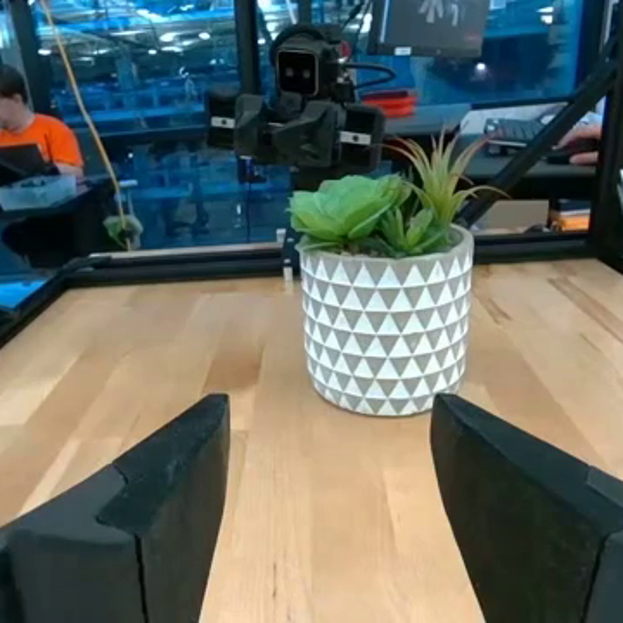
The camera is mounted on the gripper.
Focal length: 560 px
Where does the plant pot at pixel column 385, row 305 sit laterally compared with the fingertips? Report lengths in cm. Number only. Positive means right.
7

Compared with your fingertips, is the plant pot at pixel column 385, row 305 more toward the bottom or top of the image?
top

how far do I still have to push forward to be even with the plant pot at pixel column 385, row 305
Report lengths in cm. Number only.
28

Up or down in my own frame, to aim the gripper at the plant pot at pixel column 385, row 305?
down

